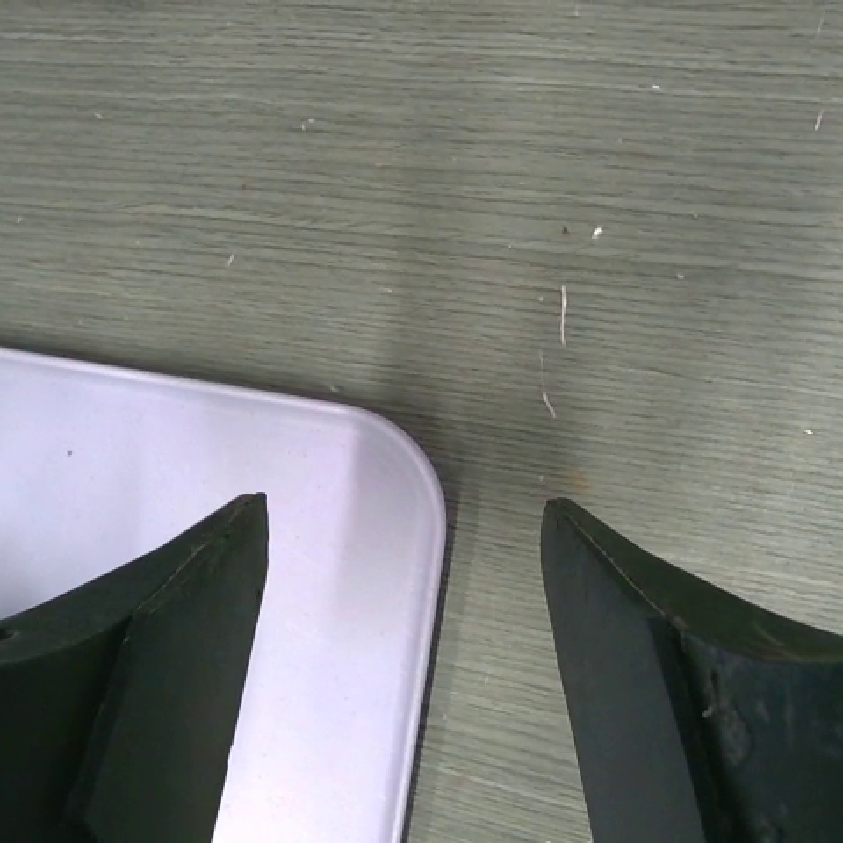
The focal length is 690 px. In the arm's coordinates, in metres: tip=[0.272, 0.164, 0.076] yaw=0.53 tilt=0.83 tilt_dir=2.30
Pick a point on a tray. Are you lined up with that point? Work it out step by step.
Tray: at (25, 473)
Going straight down, the gripper lands at: (450, 474)
Error right in the image: about -0.151 m
Error up in the image: about -0.003 m
Image right, in the arm's axes = (cos(yaw), sin(yaw)) = (cos(0.53), sin(0.53)) = (0.863, 0.506)
Image up, in the arm's axes = (-sin(yaw), cos(yaw)) = (-0.506, 0.863)
Move = error right * image right + error up * image up = -0.151 * (0.863, 0.506) + (-0.003) * (-0.506, 0.863) = (-0.129, -0.079) m
Target = tip + move = (0.272, 0.164) + (-0.129, -0.079) = (0.143, 0.085) m
Distance to move = sqrt((-0.129)^2 + (-0.079)^2) = 0.151 m
Lined up (within 0.02 m)? 0.151 >= 0.02, so no
